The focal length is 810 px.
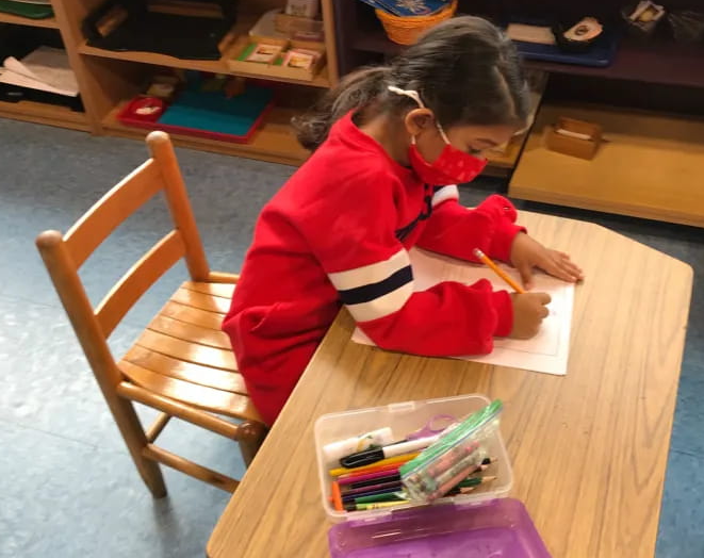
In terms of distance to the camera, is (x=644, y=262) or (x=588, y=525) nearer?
(x=588, y=525)

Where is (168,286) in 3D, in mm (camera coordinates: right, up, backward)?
(-493, -21, -2191)

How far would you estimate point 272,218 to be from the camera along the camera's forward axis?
3.97 feet

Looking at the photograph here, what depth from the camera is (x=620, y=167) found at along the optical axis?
2.30m

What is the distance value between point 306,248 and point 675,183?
1.44 meters

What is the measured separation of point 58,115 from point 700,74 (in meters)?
2.06

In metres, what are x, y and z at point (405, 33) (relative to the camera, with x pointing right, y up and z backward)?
(0.15, 0.67, -2.20)

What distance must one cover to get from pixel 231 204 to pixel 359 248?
1419mm

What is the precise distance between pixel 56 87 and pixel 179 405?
5.92ft

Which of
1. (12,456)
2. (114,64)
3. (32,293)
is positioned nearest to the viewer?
(12,456)

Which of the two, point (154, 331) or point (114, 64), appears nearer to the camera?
point (154, 331)

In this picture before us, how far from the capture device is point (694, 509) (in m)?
1.64

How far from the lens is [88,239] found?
1.31 metres

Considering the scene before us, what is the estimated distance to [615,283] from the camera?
121 cm

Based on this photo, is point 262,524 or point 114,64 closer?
point 262,524

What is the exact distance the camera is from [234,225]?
2.38 m

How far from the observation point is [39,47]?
296 centimetres

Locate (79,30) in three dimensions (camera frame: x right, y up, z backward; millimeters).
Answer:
(-876, 800, -2592)

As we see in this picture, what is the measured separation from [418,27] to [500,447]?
1.49 meters

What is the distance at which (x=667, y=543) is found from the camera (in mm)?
1595

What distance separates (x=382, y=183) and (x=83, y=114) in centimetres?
197

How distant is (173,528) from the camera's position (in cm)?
169

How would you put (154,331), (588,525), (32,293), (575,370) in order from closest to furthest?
(588,525)
(575,370)
(154,331)
(32,293)
